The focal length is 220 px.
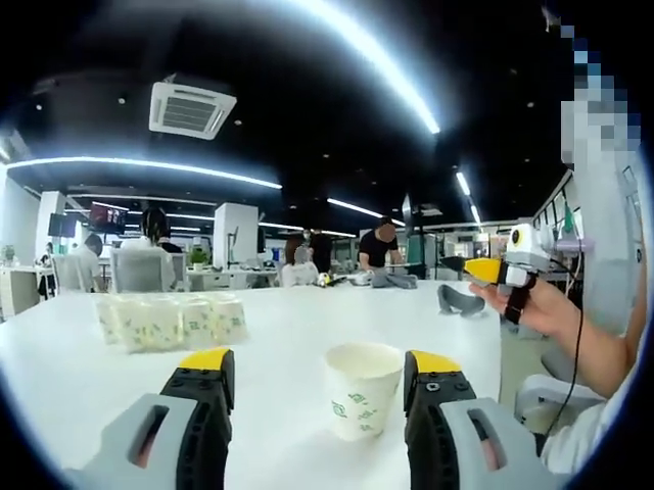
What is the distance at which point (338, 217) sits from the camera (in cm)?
554.6

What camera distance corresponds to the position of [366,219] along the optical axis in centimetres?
569.9

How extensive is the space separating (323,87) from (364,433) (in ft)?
8.450

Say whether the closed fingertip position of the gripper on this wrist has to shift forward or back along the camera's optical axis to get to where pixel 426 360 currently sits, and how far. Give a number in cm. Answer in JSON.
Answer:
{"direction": "back", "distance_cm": 3.4}

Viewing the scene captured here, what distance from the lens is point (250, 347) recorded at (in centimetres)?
36.9

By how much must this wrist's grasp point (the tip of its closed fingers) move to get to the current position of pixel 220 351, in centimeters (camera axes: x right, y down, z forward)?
(-4.9, -0.3, -3.2)

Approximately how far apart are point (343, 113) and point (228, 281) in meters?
2.666

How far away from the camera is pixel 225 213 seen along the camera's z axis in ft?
18.075

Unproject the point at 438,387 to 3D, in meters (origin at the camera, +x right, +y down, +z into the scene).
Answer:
(0.050, 0.056, 0.071)

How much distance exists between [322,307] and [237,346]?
408mm

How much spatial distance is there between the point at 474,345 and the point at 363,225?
5.487 metres

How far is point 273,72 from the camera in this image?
5.115 ft

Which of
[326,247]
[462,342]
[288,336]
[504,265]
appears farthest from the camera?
[326,247]

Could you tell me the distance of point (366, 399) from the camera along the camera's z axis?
13.3 cm

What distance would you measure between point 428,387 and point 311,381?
0.759 ft

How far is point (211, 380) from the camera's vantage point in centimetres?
6.9

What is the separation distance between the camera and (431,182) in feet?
13.002

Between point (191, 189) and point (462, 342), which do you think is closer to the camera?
point (462, 342)

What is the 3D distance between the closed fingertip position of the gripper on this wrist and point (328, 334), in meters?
0.367

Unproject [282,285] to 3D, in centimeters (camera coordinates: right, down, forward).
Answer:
(-37.9, 26.8, 195.9)

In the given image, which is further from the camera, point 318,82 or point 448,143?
point 448,143

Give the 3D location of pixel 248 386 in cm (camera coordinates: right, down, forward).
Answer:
(-9.9, 17.2, 23.6)

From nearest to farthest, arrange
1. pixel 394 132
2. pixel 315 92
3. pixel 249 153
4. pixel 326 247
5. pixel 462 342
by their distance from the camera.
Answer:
pixel 462 342 → pixel 315 92 → pixel 394 132 → pixel 249 153 → pixel 326 247

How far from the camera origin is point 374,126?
2476 millimetres

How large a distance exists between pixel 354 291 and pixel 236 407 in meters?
1.006

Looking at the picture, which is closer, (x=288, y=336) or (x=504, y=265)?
(x=504, y=265)

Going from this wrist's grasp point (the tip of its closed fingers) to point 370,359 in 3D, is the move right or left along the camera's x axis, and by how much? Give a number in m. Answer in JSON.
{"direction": "right", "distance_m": 0.044}
